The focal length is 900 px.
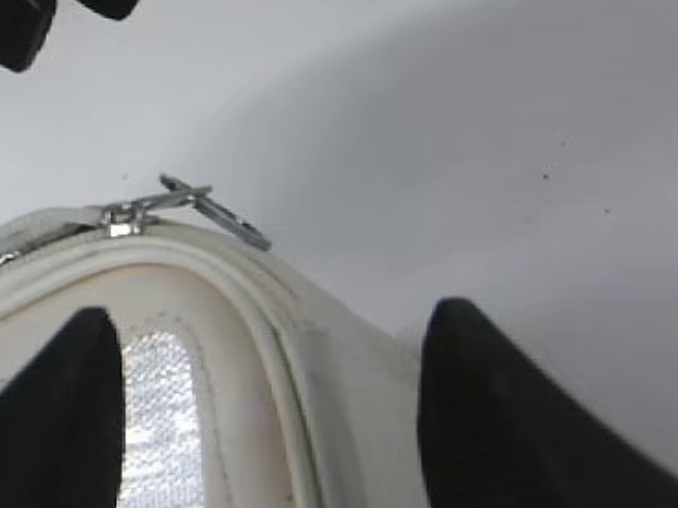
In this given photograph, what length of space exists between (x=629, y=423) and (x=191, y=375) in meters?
0.148

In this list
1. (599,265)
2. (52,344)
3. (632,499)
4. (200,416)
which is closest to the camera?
(632,499)

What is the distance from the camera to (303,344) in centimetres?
13.9

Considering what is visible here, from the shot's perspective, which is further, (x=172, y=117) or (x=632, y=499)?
(x=172, y=117)

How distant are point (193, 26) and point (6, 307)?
0.200 m

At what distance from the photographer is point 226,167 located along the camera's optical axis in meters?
0.309

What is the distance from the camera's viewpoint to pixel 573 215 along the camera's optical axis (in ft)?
0.864

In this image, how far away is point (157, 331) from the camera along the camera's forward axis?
14.0 cm

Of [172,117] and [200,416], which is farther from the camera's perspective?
[172,117]

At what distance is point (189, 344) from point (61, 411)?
1.82 inches

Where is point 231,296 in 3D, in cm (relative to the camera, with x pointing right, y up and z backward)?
(-1.6, -0.6, -13.8)

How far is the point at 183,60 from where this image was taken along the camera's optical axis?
1.070 ft

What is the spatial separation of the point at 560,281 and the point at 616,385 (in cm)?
3.1

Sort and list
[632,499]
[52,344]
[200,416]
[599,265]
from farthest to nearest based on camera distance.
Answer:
[599,265] > [200,416] > [52,344] > [632,499]

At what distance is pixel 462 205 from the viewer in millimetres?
276

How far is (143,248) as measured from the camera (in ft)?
0.475

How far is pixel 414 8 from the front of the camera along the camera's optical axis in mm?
297

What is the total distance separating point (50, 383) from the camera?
0.096 metres

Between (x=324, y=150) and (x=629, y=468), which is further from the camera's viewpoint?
(x=324, y=150)

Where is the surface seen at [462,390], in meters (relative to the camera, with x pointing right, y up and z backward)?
(0.013, -0.015, -0.101)

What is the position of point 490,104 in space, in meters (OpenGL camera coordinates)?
(0.047, 0.046, -0.280)

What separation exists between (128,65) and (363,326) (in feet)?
0.464

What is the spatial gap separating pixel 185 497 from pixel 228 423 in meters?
0.012
